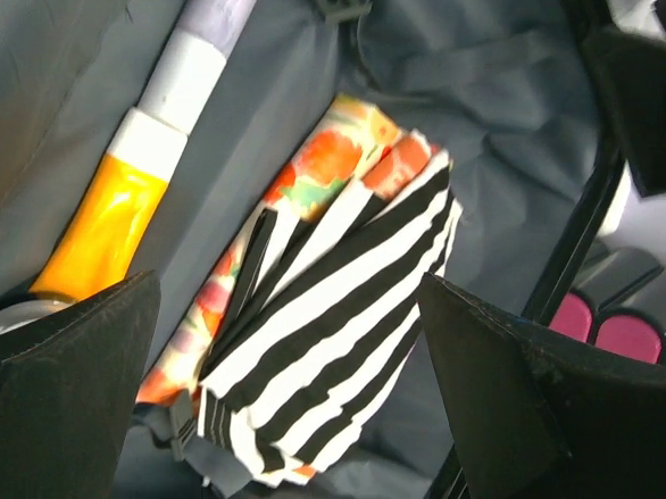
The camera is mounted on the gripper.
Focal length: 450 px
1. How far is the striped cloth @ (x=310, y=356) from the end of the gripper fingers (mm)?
163 millimetres away.
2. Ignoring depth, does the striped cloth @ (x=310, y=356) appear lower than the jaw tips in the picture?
Yes.
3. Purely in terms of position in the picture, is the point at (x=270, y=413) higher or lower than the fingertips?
In the picture, the point at (x=270, y=413) appears lower than the fingertips.
